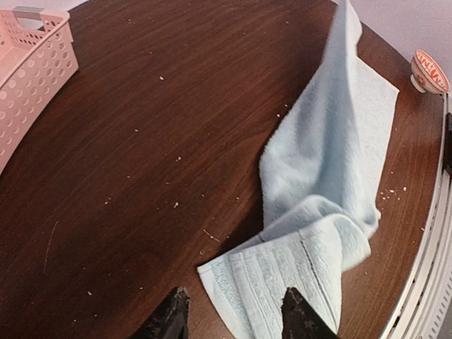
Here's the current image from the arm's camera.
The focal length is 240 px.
Query: If the robot picked up the towel @ (322, 160), would it need to carry it left or right to reach the basket @ (38, 61)?
Result: left
Query: In this photo, which way must the basket @ (38, 61) travel vertically to reach the towel @ (322, 160): up or down?
Result: down
